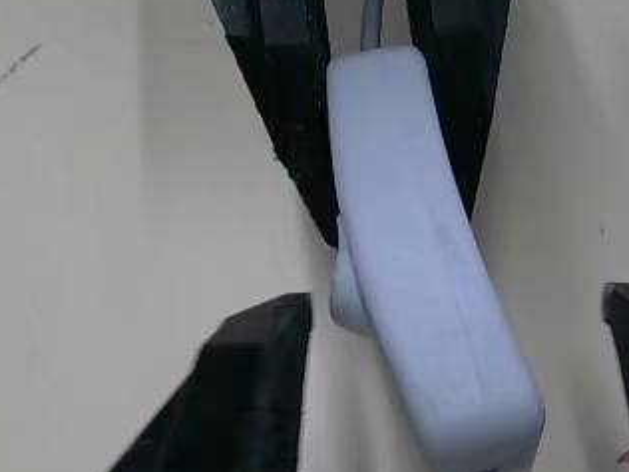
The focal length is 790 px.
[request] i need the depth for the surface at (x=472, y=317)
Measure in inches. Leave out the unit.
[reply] 3.3
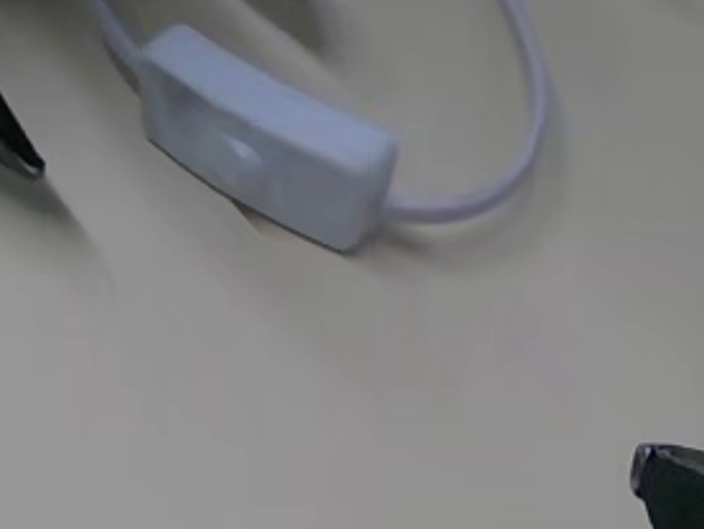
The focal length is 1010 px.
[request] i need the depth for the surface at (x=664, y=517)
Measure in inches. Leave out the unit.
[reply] 4.0
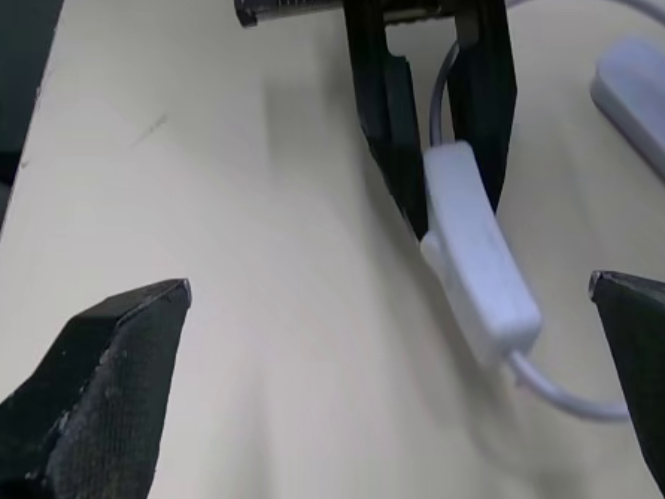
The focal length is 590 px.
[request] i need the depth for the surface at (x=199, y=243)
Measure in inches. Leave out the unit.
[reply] 7.7
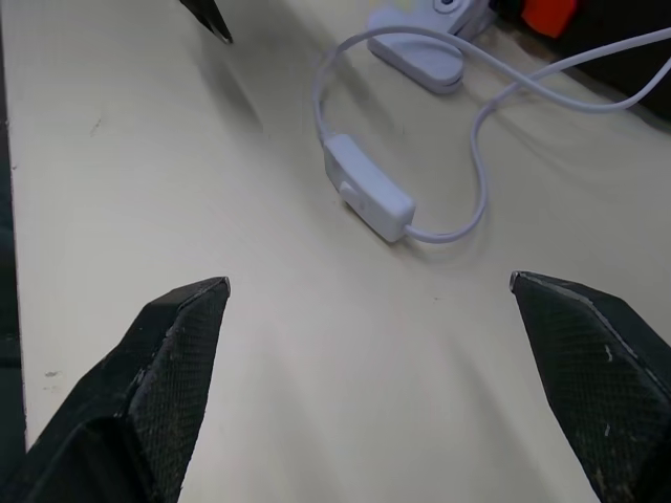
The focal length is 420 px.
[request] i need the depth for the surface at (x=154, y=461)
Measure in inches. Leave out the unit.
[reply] 2.4
